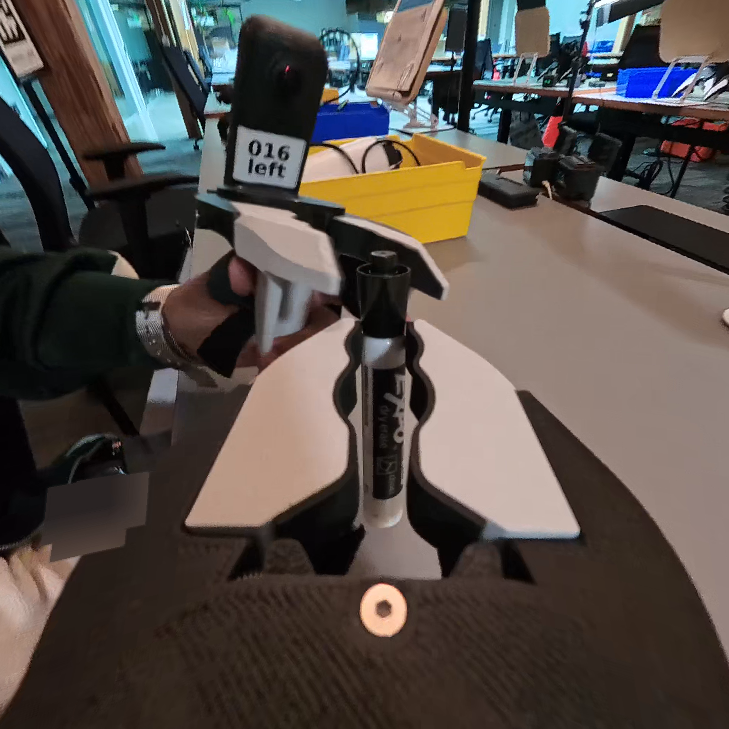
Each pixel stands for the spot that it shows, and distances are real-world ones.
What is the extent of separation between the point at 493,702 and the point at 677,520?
234 mm

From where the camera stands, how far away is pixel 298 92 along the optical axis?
203 mm

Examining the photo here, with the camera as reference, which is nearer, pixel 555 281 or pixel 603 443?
pixel 603 443

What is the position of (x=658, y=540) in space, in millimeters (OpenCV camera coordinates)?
(49, 29, 63)

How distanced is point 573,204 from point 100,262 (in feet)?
2.150

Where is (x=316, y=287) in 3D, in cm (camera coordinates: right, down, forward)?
(-1.5, -2.5, 12.5)

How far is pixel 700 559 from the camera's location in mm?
192

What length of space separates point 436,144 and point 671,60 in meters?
1.804

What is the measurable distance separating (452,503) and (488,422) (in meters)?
0.024

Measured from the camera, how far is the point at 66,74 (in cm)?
133.8

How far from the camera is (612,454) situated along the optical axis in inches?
9.56

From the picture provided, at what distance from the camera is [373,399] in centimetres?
14.5

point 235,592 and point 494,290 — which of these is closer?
point 235,592

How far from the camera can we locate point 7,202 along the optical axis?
3.387 metres

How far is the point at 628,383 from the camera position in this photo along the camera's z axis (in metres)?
0.289

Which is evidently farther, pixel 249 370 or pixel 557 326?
pixel 557 326

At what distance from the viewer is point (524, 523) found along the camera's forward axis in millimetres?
66
